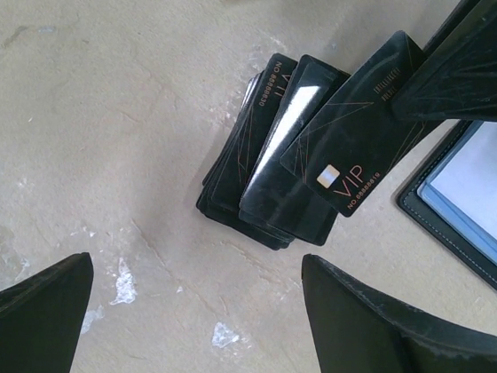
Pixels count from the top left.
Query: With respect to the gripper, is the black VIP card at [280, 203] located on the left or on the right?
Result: Right.
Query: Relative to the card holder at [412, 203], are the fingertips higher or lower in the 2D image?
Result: Lower.
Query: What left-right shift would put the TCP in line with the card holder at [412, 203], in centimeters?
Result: Right by 12.8 cm.
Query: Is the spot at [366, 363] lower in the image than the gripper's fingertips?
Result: Yes.
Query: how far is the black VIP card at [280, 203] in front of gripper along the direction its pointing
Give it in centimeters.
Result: ~5.7 cm.
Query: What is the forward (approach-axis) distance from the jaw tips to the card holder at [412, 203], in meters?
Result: ~0.071 m.
